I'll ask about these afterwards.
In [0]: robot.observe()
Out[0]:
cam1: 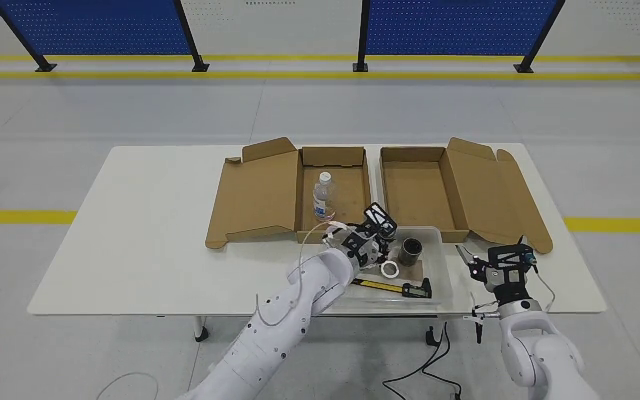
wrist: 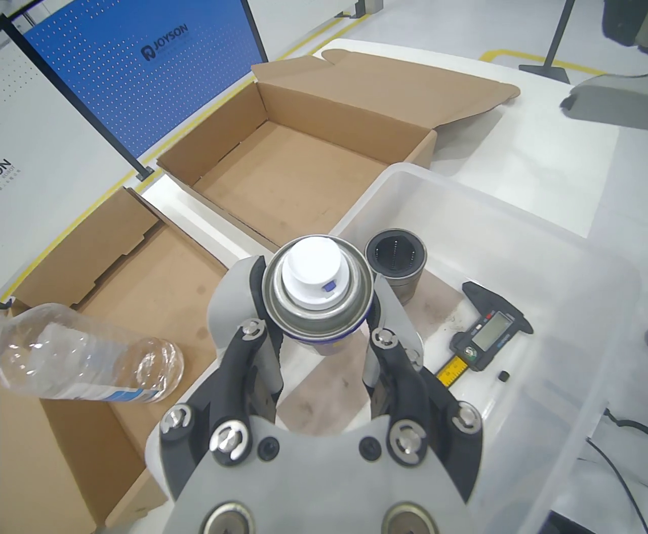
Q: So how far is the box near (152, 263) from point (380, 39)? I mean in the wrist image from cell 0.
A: 113 inches
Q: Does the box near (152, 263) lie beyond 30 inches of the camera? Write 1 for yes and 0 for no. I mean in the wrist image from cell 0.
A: 0
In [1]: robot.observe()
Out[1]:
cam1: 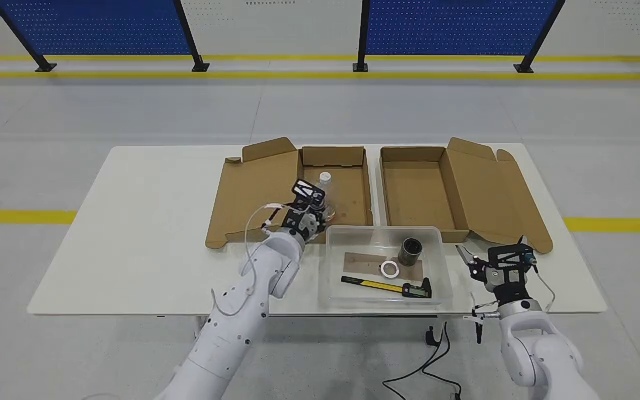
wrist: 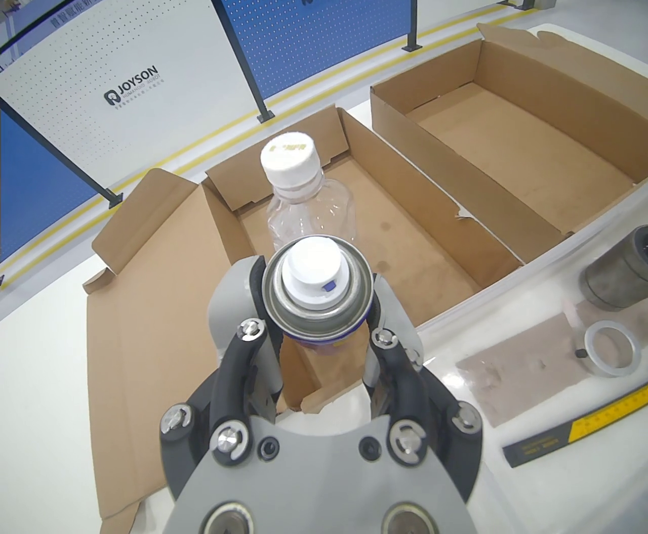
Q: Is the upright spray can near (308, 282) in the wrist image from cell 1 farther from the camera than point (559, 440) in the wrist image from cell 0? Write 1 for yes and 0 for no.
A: 0
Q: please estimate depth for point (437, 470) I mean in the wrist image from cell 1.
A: 2 inches
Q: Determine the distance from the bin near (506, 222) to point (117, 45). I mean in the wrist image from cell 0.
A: 94 inches
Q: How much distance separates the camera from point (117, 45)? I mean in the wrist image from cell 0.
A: 55 inches
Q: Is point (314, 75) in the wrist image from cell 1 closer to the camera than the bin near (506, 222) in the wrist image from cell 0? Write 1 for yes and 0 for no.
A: 0
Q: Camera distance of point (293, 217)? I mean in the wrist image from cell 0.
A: 13 inches
